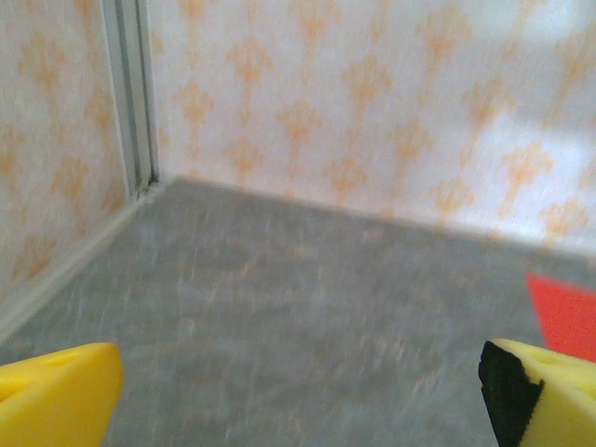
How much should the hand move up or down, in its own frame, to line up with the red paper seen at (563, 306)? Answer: 17.1 cm down
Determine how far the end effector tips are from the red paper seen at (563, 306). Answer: Approx. 40.4 cm
